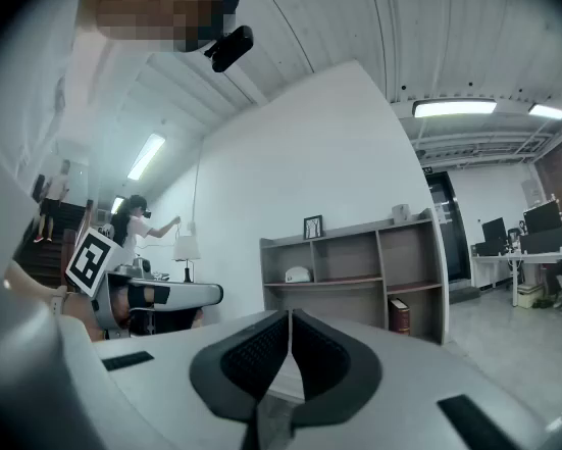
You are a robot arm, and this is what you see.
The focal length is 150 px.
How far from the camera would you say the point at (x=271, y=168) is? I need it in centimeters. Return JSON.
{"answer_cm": 110.7}
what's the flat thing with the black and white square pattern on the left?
a fiducial marker tag
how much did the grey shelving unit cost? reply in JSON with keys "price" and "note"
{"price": null, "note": "can't tell the cost from a photo"}
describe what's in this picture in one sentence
A fisheye wrist-camera view of a bright indoor workspace, with dark gripper jaws in front, a low grey shelving unit against a white wall, people on the left and desks with monitors on the right.
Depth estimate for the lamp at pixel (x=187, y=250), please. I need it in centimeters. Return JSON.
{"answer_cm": 99.5}
